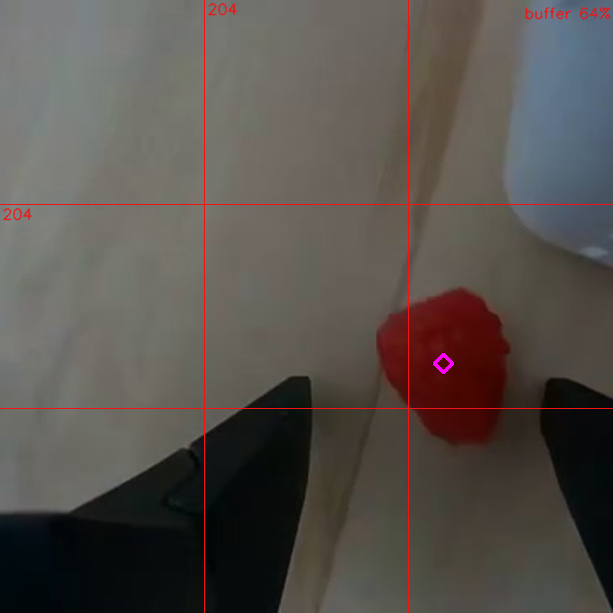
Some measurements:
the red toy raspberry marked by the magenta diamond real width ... 0.024 m
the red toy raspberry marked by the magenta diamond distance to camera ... 0.104 m
